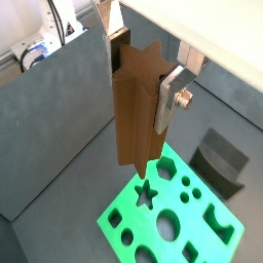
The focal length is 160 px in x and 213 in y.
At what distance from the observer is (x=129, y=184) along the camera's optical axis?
38.7cm

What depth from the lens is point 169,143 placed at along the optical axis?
1.634ft

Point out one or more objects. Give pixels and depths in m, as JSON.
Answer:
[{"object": "green block", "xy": [112, 219], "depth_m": 0.387}]

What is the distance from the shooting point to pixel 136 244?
0.33m

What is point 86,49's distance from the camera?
1.356ft

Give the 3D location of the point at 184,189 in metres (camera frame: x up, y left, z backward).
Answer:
(-0.102, -0.134, -0.383)

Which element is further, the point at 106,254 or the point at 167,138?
the point at 167,138

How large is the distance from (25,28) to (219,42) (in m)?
0.88

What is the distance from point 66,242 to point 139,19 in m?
0.51

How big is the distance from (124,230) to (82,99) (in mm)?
285

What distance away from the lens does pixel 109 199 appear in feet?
1.38

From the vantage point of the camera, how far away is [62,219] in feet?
1.30

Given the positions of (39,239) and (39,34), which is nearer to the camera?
(39,239)

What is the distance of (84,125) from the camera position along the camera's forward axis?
47.8 cm

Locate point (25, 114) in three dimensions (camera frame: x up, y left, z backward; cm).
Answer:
(3.1, 23.5, -36.3)

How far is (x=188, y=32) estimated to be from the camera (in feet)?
0.24

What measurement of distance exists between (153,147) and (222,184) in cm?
31.8

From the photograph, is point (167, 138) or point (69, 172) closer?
point (69, 172)
